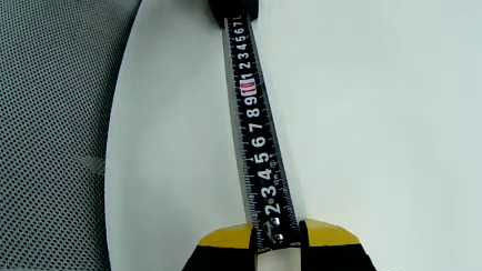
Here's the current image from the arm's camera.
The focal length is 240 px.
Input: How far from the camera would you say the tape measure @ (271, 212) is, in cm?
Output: 11.7 cm
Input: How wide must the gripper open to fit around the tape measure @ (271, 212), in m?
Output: 0.025 m
